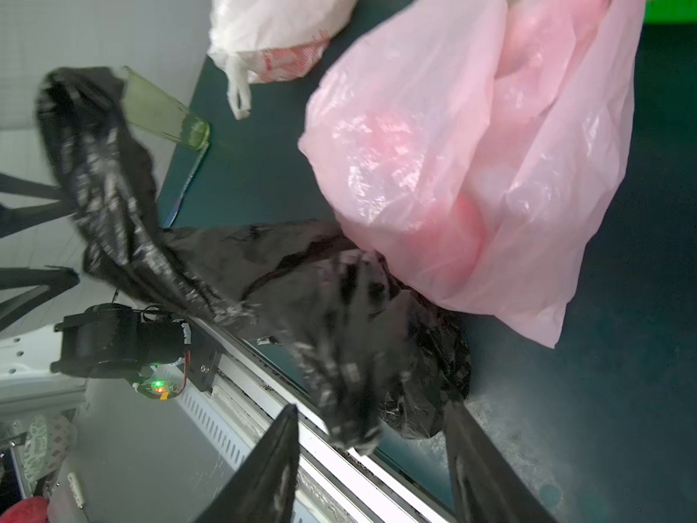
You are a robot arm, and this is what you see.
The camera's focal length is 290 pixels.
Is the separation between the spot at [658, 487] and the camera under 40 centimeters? Yes.
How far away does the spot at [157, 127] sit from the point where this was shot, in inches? I'd say 20.9 inches.
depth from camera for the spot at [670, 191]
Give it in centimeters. Around 21.4 centimeters.
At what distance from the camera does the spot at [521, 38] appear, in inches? 7.1 inches or so.
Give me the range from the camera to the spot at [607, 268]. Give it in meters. Somewhere near 0.227 meters.
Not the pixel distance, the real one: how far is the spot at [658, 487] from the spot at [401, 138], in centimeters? About 29.3 centimeters apart.
